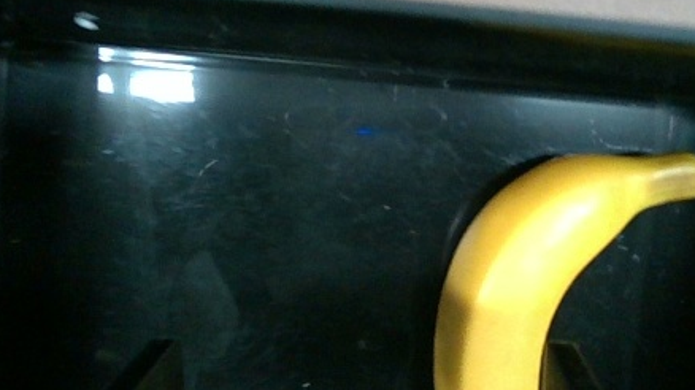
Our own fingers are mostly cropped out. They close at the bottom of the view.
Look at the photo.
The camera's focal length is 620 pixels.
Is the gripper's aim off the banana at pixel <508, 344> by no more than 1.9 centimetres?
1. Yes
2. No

2

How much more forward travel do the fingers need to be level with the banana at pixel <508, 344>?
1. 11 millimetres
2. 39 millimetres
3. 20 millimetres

2

